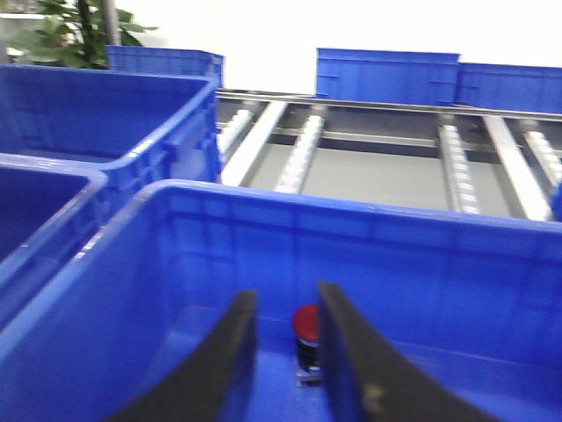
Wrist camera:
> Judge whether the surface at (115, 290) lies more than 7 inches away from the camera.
yes
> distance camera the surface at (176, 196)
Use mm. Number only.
419
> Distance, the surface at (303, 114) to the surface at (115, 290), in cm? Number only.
77.2
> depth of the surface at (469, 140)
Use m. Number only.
0.996
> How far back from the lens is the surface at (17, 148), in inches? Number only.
32.5
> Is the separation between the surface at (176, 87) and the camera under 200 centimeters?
yes
